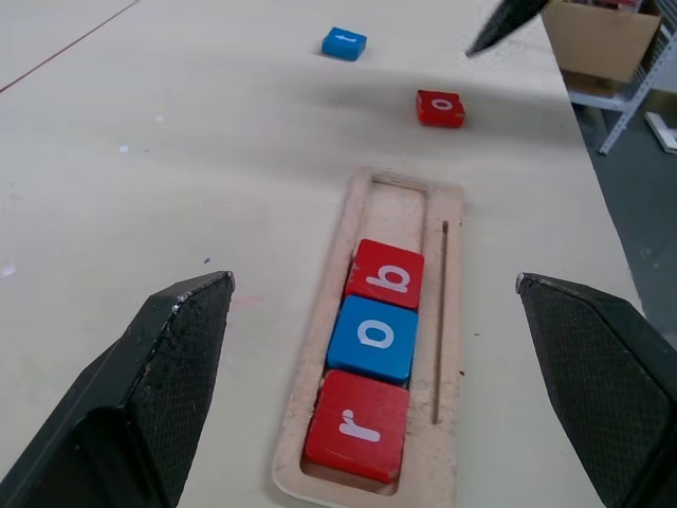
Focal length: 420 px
The wooden tray at (446, 275) is how far from the camera? I need it in mm. Approx. 195 mm.
Is the point at (454, 283) nearer than 100 mm to the camera or not? Write 1 for yes and 0 for no. 0
Tell me the distance from the camera to the point at (209, 227). I need it in mm. Approx. 205 mm.
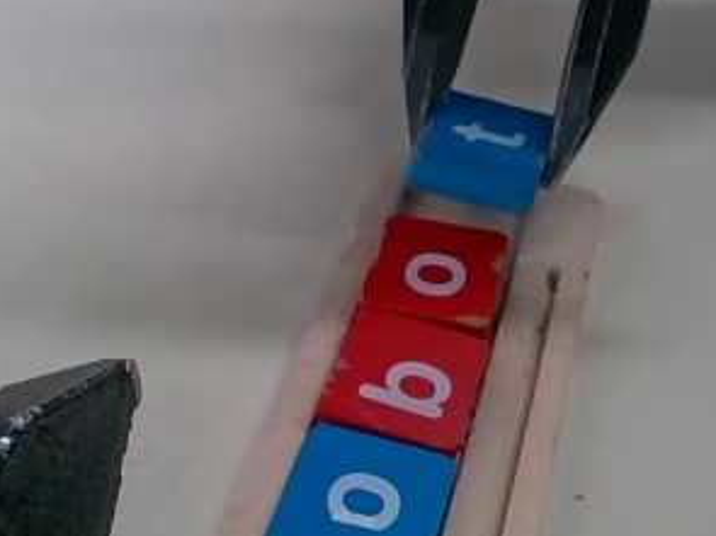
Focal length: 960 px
The tray at (540, 418) is how far from the camera? I need it in mm. Approx. 206 mm.
Is the point at (428, 326) nearer than 92 mm to the camera or not? Write 1 for yes and 0 for no. 0
Tell me the distance from the camera to the point at (627, 301). I need it in mm. Approx. 235 mm.
